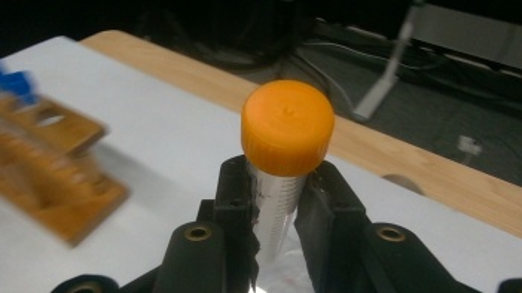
Does the orange cap @ x=289, y=110 measure less than 0.9cm from side to side?
no
From the camera's point of view, which is nearer: the orange cap @ x=289, y=110 or the wooden rack @ x=20, y=146?
orange cap
